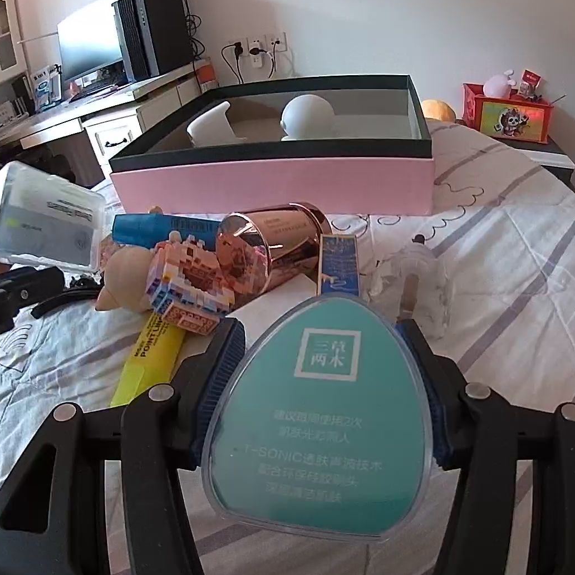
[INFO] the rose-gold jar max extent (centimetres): 6.6
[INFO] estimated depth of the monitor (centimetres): 115.9
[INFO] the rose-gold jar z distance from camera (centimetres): 17.2
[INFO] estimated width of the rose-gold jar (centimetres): 4.0
